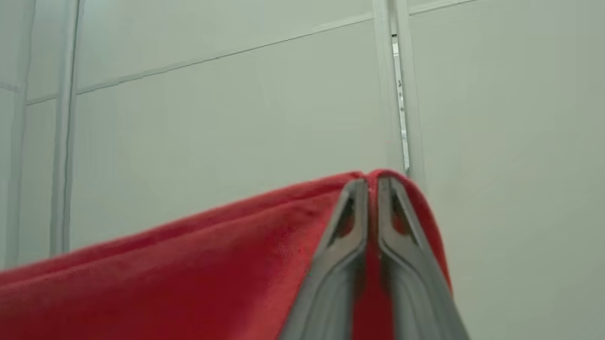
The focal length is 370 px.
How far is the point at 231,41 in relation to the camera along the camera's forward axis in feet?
2.051

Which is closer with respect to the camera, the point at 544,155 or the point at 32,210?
the point at 544,155

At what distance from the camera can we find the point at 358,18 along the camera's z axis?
22.06 inches

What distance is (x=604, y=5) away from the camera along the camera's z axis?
0.431 metres

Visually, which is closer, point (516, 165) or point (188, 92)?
point (516, 165)

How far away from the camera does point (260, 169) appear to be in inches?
21.48

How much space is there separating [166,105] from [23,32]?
1.062 feet

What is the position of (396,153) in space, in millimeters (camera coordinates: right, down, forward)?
(129, -22, 500)

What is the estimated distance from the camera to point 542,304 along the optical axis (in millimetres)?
393

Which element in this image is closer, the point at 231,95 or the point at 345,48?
the point at 345,48

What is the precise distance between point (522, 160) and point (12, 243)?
843 mm

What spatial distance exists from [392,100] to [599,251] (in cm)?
31.7

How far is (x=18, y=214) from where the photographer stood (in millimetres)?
734

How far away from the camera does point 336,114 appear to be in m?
0.520

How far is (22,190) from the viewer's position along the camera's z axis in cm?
73.8

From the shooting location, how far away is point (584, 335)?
368 mm

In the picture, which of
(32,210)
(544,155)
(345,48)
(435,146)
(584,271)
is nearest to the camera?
(584,271)

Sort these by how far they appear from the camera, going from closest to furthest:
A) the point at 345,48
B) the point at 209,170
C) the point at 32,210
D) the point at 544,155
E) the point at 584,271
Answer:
the point at 584,271
the point at 544,155
the point at 345,48
the point at 209,170
the point at 32,210

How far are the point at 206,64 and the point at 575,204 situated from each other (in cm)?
57.7

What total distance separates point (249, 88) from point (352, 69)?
0.170 m

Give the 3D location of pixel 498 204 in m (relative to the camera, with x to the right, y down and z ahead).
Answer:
(0.238, 0.043, 0.424)

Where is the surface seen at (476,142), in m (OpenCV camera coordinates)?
(0.225, -0.035, 0.455)

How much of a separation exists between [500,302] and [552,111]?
252mm
